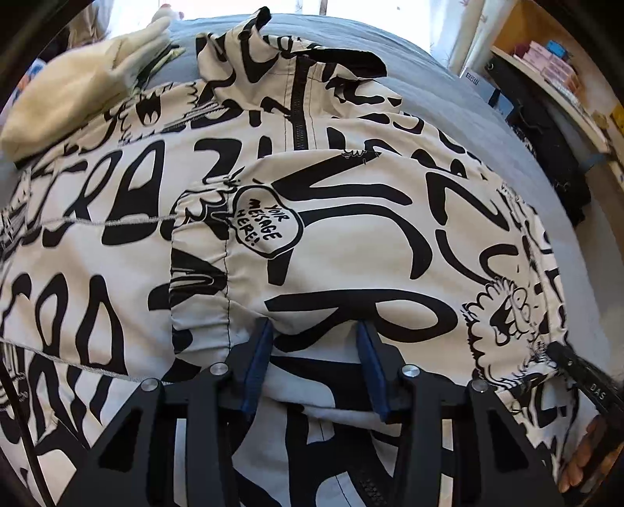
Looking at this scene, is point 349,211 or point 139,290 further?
point 349,211

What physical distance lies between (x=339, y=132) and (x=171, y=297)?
197 mm

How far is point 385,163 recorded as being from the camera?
174 mm

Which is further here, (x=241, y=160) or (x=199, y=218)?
(x=241, y=160)

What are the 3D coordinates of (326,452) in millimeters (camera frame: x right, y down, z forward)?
(8, 93, 90)

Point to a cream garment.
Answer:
(78, 90)

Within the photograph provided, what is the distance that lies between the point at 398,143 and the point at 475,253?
0.137 m

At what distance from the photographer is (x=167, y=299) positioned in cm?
11.3

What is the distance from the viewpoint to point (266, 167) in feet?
0.477

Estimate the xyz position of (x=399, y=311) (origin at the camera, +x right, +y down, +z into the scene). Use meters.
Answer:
(0.048, 0.025, 0.121)

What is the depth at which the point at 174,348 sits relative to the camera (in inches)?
4.00

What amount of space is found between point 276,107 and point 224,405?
0.250 metres

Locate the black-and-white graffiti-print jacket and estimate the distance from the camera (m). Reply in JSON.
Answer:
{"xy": [335, 234], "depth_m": 0.135}

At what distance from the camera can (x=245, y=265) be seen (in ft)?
0.395

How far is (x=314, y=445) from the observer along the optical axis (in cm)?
9.2

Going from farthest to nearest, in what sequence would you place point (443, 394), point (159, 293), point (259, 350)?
point (159, 293), point (259, 350), point (443, 394)

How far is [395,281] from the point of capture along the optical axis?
0.428 ft

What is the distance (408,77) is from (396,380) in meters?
0.544

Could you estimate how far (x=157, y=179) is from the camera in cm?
14.0
